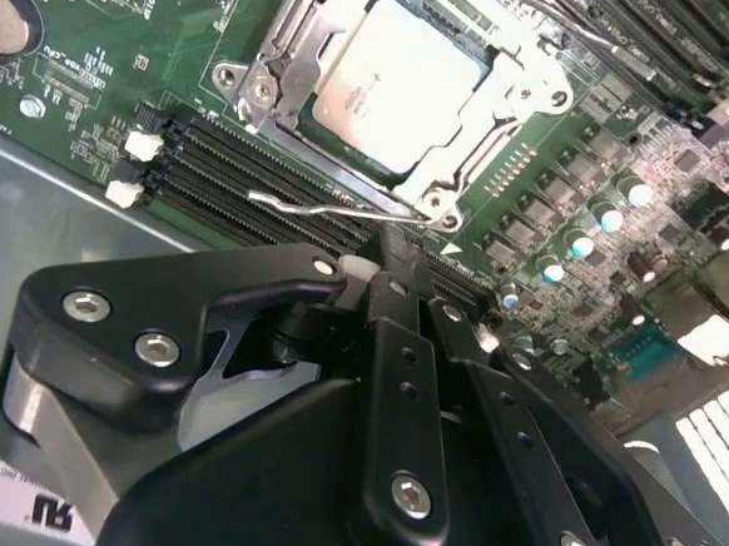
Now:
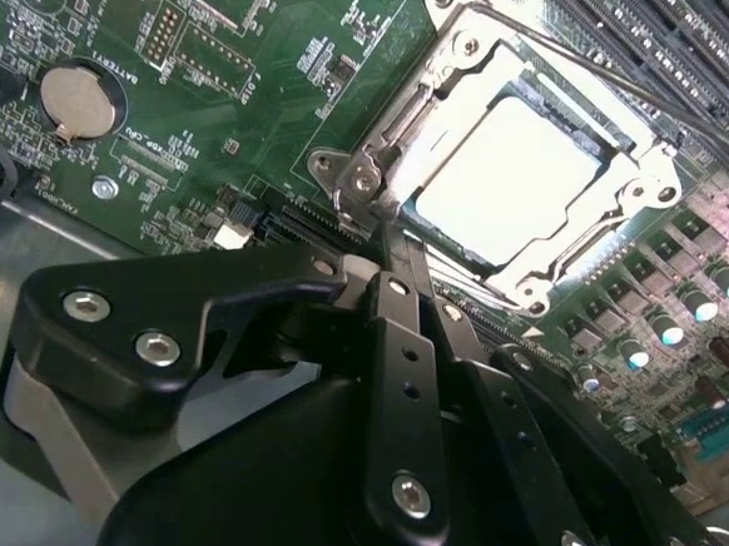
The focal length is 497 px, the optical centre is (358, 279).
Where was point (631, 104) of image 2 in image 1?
[510, 6]
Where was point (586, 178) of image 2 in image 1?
[473, 81]
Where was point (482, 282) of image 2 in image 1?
[389, 193]
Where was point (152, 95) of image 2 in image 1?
[63, 13]
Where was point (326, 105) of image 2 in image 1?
[222, 18]
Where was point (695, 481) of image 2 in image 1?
[623, 400]
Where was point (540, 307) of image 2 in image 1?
[453, 221]
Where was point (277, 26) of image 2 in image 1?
out of view
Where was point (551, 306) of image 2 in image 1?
[464, 220]
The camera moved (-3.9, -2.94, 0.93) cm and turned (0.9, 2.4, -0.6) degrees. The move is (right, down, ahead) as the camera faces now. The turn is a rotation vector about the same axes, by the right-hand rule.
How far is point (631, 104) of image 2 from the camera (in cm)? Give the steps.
In image 1: (510, 6)
Lens distortion: small
Corrected for the turn = (510, 6) rotated by (-0.9, -2.4, 0.6) degrees = (489, 21)
Disparity in x = 489 - 631 = -142 px
Pixels from centre = 489 - 358 = 131 px
Depth = (focal length * move right - pixels from centre * move ahead) / disparity = (497 * (-3.9) - 131 * 0.93) / (-142) = (-1938.3 - 121.83) / (-142) = -2060.13 / (-142) = 14.5 cm
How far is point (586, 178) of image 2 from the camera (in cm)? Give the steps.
In image 1: (473, 81)
Lens distortion: small
Corrected for the turn = (473, 81) rotated by (-0.9, -2.4, 0.6) degrees = (453, 93)
Disparity in x = 453 - 586 = -133 px
Pixels from centre = 453 - 358 = 95 px
Depth = (focal length * move right - pixels from centre * move ahead) / disparity = (497 * (-3.9) - 95 * 0.93) / (-133) = (-1938.3 - 88.35) / (-133) = -2026.65 / (-133) = 15.2 cm
